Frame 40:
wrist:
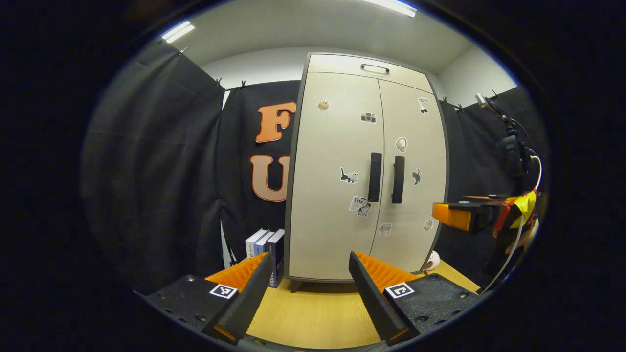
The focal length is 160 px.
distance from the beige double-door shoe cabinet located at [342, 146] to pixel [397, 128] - 20 centimeters
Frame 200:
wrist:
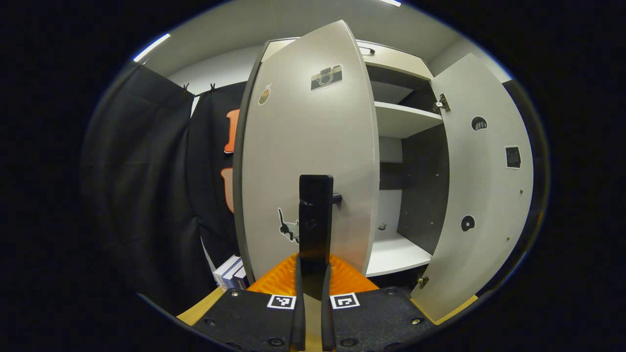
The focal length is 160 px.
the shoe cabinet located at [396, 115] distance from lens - 32 centimeters
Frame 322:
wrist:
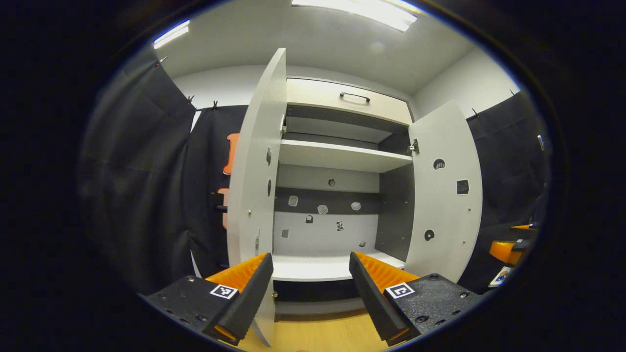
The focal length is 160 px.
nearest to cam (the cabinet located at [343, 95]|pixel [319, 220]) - The cabinet located at [343, 95]
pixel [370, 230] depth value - 28 centimeters
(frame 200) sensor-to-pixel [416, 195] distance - 44 centimeters
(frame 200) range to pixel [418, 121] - 32 centimeters
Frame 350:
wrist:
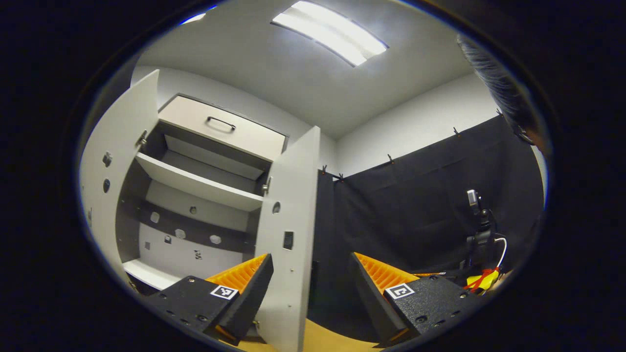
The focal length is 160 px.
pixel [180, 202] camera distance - 35 centimeters
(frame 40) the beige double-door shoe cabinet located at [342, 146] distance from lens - 43 centimeters
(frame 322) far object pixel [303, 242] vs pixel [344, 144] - Pixel [344, 144]
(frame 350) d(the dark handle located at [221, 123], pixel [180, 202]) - 30 centimeters
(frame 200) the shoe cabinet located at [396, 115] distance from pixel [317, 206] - 35 centimeters
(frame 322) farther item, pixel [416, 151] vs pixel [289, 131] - Pixel [289, 131]
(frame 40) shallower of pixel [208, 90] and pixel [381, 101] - Pixel [381, 101]
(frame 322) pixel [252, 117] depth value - 7 centimeters
